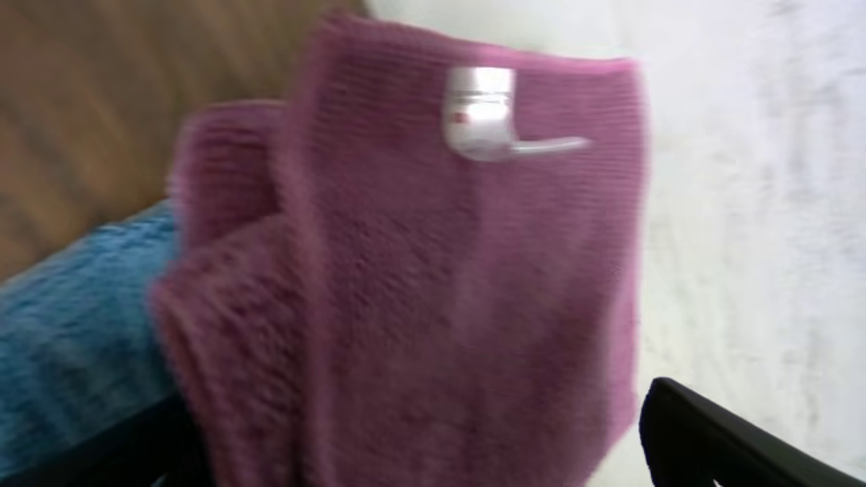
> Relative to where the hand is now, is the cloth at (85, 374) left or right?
I'd say left.
